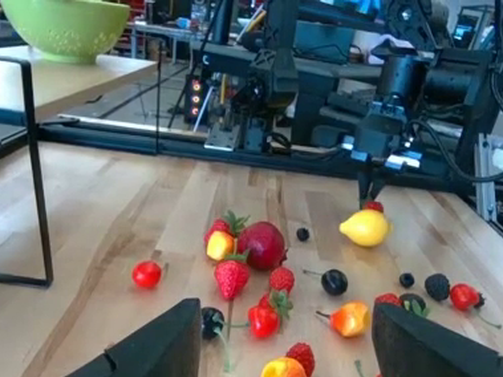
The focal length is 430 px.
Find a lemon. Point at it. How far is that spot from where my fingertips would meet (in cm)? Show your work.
Where the fingertips would meet: at (289, 318), depth ≈ 11.0 cm
Lemon: at (365, 228), depth ≈ 51.8 cm
Ahead = object depth - fingertip depth = 51.8 - 11.0 = 40.8 cm
Right of the fingertips ≈ 13.0 cm
Down from the fingertips ≈ -3.6 cm
Total distance = √(ahead² + right² + down²) = √(40.8² + 13.0² + (-3.6)²) = 43.0 cm
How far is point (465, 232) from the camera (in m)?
0.601
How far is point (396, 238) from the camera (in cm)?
56.5
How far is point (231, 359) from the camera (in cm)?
33.5
